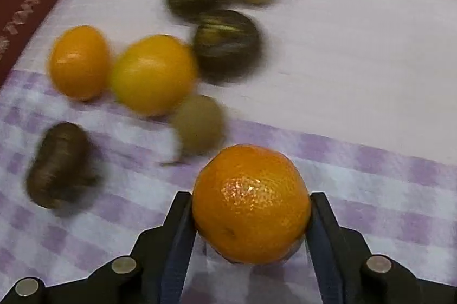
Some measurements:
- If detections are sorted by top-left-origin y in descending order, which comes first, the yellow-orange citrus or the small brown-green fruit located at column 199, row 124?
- The small brown-green fruit
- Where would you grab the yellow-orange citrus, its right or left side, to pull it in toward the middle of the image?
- Right
